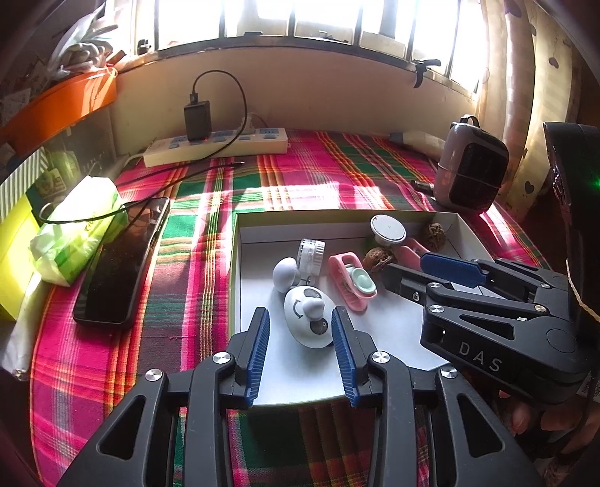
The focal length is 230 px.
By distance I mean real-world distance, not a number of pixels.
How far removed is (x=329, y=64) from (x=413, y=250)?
414 mm

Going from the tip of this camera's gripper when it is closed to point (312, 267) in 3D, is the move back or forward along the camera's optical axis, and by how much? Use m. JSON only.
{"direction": "forward", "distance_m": 0.041}

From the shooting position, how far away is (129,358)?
0.12 metres

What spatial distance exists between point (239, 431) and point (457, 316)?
13.2 cm

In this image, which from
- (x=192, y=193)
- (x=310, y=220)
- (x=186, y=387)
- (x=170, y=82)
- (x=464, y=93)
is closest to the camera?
(x=186, y=387)

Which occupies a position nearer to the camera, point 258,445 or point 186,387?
point 186,387

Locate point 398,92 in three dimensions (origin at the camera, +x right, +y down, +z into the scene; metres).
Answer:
(0.228, -0.376, 0.404)

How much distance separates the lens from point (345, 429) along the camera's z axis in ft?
0.36

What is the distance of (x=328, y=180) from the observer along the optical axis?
0.30 meters

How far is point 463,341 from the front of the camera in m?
0.07

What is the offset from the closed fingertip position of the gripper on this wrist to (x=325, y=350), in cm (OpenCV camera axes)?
(1.7, 2.9, 1.4)

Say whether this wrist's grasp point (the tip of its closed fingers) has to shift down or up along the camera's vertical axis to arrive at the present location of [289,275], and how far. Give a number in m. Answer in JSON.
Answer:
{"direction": "up", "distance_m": 0.021}

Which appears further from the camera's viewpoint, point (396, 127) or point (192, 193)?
point (396, 127)

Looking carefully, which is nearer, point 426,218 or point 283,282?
point 283,282

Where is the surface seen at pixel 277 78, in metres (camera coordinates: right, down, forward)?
(-0.045, -0.351, 0.360)

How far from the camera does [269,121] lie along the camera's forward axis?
16.84 inches

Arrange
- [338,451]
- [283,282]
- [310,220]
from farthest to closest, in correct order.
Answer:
[310,220] > [283,282] > [338,451]

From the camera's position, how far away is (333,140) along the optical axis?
0.43m

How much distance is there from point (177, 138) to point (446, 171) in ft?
1.45

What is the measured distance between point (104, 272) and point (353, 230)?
0.812ft

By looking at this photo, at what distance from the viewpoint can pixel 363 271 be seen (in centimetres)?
16.8

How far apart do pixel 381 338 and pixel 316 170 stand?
0.828ft

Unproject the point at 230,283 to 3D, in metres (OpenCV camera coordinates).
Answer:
(-0.042, 0.017, 0.134)

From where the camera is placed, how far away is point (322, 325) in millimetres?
138

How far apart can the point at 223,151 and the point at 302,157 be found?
12.9 centimetres

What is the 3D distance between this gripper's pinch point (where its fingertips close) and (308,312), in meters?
0.009

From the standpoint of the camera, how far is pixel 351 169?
337mm
